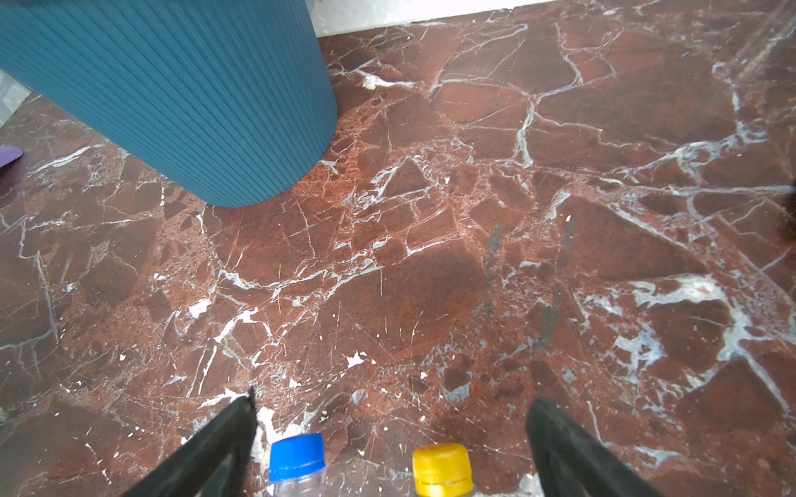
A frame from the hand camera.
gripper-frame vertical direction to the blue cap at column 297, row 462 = Down.
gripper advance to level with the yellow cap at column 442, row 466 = 1.7 cm.
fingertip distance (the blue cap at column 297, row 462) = 9.5 cm.
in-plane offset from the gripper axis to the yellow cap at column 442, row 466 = Right: 2.9 cm, down: 6.5 cm.
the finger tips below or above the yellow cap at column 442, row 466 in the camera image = Above.
